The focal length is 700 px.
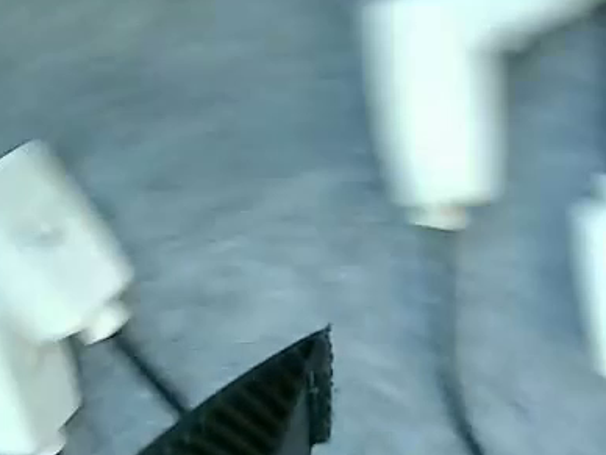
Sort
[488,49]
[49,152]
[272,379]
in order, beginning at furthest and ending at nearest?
[49,152] → [488,49] → [272,379]

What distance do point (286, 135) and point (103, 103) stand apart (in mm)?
53

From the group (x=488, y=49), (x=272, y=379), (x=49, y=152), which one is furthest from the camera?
(x=49, y=152)

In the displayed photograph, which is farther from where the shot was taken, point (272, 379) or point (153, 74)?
point (153, 74)

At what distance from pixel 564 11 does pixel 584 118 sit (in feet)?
0.098

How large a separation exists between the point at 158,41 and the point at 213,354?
9.7 cm

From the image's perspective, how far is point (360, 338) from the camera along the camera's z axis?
21.9cm

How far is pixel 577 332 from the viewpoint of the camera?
0.672ft

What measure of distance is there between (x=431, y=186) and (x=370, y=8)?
0.052 meters

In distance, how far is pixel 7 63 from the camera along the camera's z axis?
0.694ft

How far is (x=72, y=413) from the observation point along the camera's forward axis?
0.227 metres

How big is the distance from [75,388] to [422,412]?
11.2 centimetres

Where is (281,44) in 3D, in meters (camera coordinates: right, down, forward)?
(-0.006, -0.050, 0.196)

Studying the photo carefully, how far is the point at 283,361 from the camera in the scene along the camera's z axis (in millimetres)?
123

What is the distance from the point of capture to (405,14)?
16.0 centimetres

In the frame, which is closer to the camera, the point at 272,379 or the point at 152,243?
the point at 272,379

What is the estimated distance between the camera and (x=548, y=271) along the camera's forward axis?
201 millimetres

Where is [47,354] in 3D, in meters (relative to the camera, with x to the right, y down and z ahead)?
(-0.076, 0.038, 0.218)

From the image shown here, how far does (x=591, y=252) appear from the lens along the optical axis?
0.183 metres

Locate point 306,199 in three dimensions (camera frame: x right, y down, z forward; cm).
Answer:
(0.1, -0.8, 20.8)

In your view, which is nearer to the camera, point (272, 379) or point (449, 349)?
point (272, 379)

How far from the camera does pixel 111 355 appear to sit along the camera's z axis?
0.776ft

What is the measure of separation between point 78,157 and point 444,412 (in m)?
0.136
